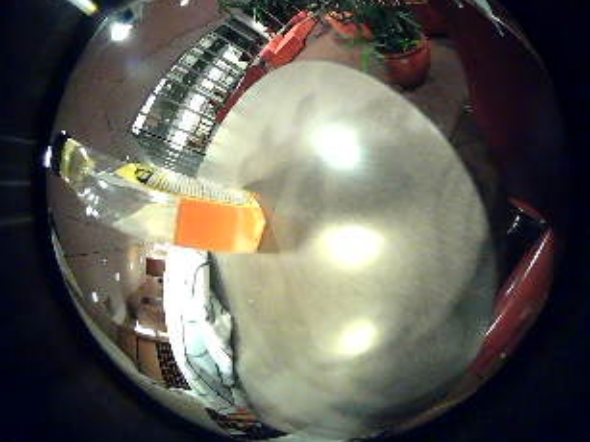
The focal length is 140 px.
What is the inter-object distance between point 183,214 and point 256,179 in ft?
0.245

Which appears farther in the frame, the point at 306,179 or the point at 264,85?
the point at 264,85

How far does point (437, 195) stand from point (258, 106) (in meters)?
0.239

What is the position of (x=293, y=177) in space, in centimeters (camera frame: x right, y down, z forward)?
(-0.2, -2.8, 9.2)

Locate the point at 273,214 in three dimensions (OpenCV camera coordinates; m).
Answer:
(-0.015, -0.004, 0.104)

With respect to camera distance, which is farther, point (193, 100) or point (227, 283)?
point (193, 100)

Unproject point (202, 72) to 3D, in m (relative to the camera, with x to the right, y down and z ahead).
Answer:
(-3.073, -4.153, 2.418)

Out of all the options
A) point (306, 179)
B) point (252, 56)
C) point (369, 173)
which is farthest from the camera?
point (252, 56)

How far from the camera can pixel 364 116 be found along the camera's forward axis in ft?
0.184

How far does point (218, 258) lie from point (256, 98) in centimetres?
26.2

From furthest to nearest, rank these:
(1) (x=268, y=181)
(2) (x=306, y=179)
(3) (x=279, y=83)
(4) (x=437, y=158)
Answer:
(3) (x=279, y=83)
(1) (x=268, y=181)
(2) (x=306, y=179)
(4) (x=437, y=158)

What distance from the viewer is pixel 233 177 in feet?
0.597

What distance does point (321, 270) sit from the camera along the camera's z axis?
0.234ft

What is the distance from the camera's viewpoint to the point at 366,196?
0.057 m

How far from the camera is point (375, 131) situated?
0.172 ft

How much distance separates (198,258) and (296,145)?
19.8 centimetres

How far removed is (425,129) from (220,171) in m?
0.305

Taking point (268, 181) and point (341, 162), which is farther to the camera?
point (268, 181)

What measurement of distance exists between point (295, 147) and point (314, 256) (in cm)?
7.4

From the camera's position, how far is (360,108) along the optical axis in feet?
0.188

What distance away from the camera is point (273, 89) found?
0.475ft

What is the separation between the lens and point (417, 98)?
0.507 metres

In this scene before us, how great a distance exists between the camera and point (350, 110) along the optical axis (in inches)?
2.44
